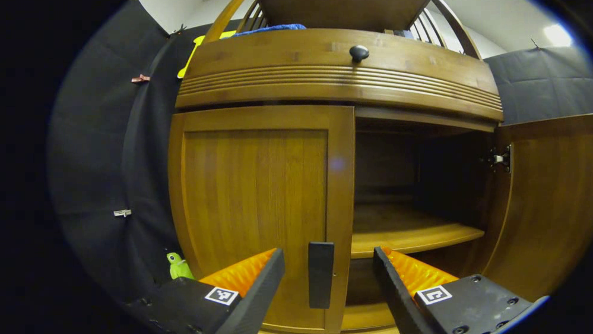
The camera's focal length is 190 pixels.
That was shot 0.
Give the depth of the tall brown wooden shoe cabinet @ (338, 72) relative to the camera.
The tall brown wooden shoe cabinet @ (338, 72) appears at a camera distance of 22.0 centimeters.
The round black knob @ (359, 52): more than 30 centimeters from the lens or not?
Nope
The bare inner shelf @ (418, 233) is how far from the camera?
The bare inner shelf @ (418, 233) sits 27.6 centimeters from the camera.
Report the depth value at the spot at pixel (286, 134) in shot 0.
The estimated depth of the spot at pixel (286, 134) in shot 0 from the camera is 23.4 centimeters.
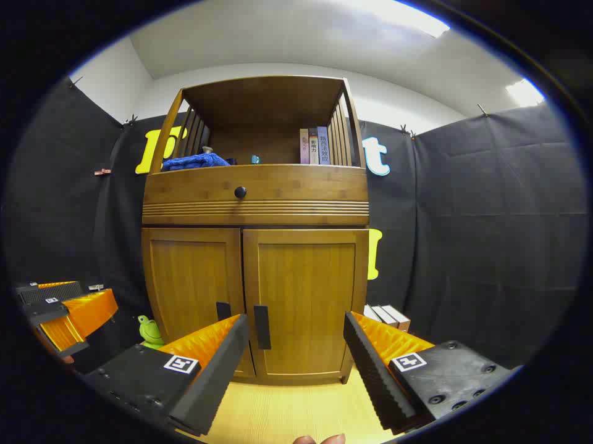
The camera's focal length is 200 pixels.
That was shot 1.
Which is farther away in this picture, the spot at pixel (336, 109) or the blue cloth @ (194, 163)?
In terms of distance to the camera, between the spot at pixel (336, 109) and the blue cloth @ (194, 163) the larger belongs to the spot at pixel (336, 109).
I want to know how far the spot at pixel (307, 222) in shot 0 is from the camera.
The spot at pixel (307, 222) in shot 0 is at a depth of 23.7 centimeters.
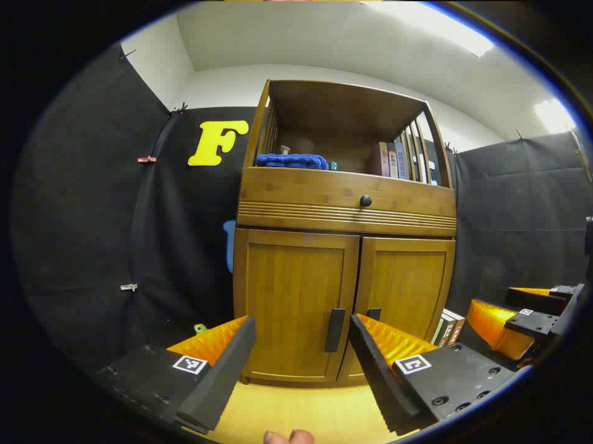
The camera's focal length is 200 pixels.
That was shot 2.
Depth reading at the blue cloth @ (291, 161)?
In this image, the depth of the blue cloth @ (291, 161) is roughly 50.0 centimeters.
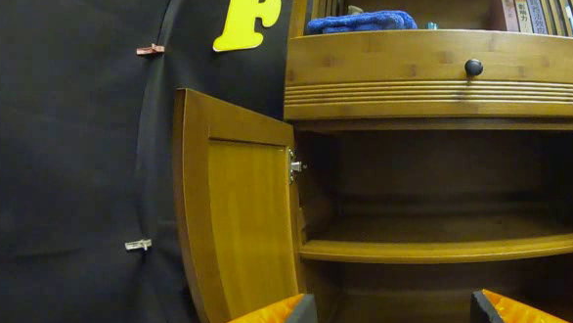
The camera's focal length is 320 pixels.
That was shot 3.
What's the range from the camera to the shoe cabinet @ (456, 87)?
The z-distance from the camera to the shoe cabinet @ (456, 87) is 38.0 centimeters.
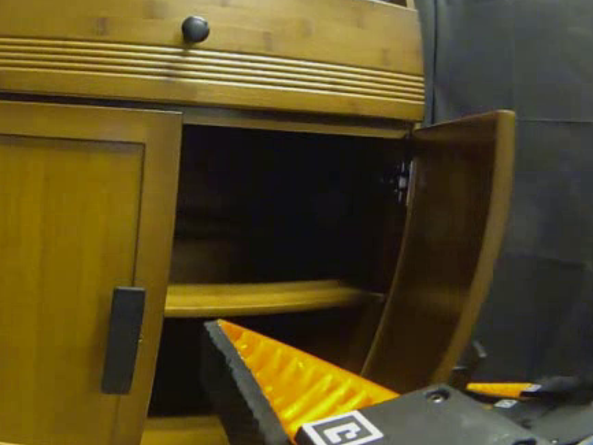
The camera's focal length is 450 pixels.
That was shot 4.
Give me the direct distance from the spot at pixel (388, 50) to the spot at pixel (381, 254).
The spot at pixel (388, 50) and the spot at pixel (381, 254) are 26.8 centimeters apart.
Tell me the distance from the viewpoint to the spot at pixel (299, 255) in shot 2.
Seen from the camera, the spot at pixel (299, 255) in shot 2 lies at a depth of 42.8 centimeters.
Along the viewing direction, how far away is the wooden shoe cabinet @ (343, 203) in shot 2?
The wooden shoe cabinet @ (343, 203) in shot 2 lies at roughly 43.3 centimeters from the camera.
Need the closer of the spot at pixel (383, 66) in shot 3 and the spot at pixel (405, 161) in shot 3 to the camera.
Between the spot at pixel (383, 66) in shot 3 and the spot at pixel (405, 161) in shot 3, the one that comes first in depth is the spot at pixel (383, 66) in shot 3.
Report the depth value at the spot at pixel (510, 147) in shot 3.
The depth of the spot at pixel (510, 147) in shot 3 is 63.7 centimeters.
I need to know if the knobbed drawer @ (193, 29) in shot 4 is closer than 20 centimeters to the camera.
Nope
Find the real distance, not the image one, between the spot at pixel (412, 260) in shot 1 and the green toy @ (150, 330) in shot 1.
Straight-line distance, the spot at pixel (412, 260) in shot 1 to the green toy @ (150, 330) in shot 1: 137.0 centimeters.
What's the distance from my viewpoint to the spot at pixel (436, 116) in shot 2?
From where the picture was taken, the spot at pixel (436, 116) in shot 2 is about 118.1 centimeters away.
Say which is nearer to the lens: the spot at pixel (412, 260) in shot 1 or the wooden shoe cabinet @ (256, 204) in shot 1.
Of the spot at pixel (412, 260) in shot 1 and the wooden shoe cabinet @ (256, 204) in shot 1, nearest the camera position is the wooden shoe cabinet @ (256, 204) in shot 1.
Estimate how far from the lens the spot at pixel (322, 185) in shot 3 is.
The spot at pixel (322, 185) in shot 3 has a depth from the camera of 65.0 centimeters.
